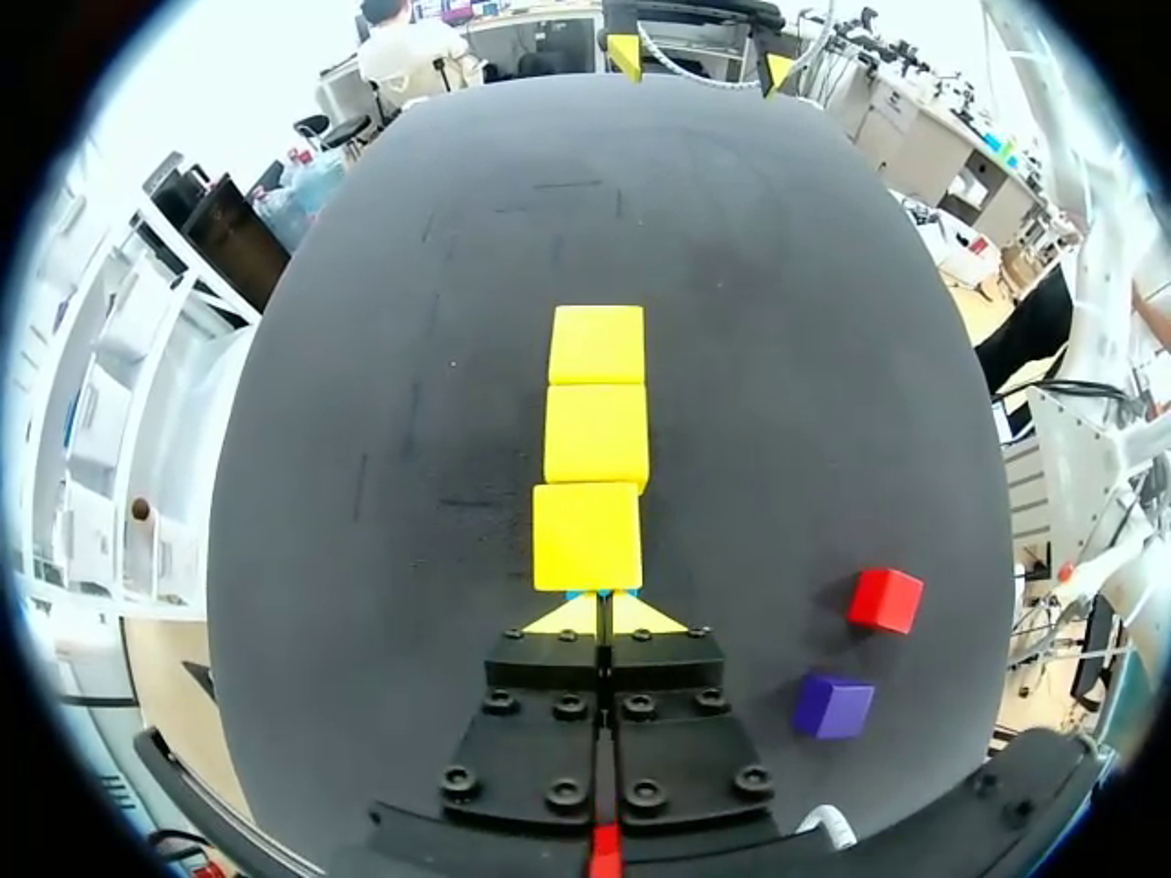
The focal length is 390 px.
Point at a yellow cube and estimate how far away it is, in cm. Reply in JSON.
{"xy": [588, 544], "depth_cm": 10.5}
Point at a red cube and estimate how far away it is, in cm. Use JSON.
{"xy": [888, 595], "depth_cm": 14.9}
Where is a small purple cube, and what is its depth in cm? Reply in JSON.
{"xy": [835, 703], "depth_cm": 13.3}
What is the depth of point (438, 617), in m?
0.18
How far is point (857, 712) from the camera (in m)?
0.13
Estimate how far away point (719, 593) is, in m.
0.18
